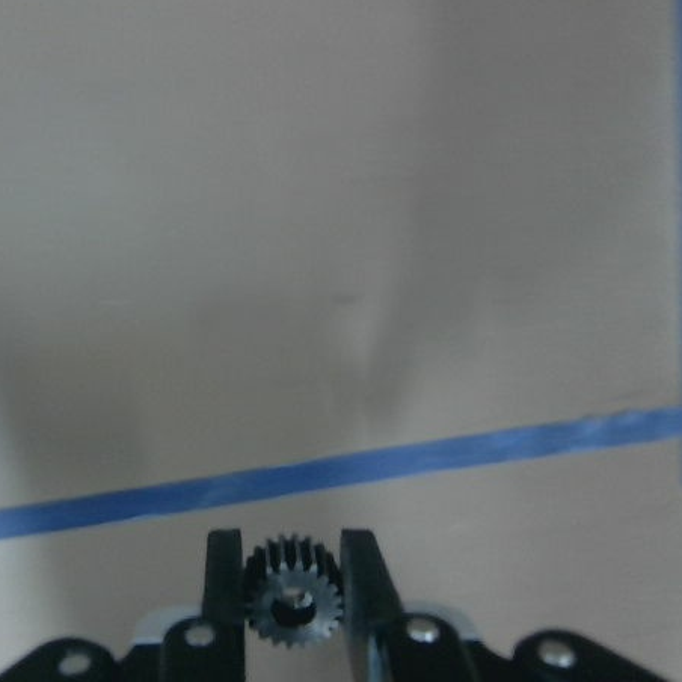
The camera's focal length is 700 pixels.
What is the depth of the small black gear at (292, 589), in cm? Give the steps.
Actual span ≈ 2.2 cm
Edge pixels: (290, 538), (296, 643)
Span in pixels = √((296 − 290)² + (643 − 538)²) = 105 px
Depth = focal length × actual span ÷ span in pixels = 700 × 2.2 ÷ 105 = 14.7 cm
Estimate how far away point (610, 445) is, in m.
0.21
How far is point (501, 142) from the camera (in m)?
0.19
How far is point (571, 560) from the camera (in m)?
0.23
